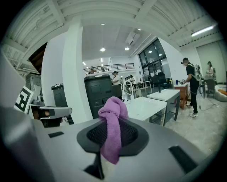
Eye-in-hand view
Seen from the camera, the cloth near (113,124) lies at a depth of 87 millimetres.
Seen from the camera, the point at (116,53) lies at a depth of 5011 millimetres.
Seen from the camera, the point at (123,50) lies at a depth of 4753 millimetres.
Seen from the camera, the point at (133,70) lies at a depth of 5743 millimetres.
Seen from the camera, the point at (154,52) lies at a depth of 3214 millimetres.
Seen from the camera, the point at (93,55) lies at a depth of 4612 millimetres.
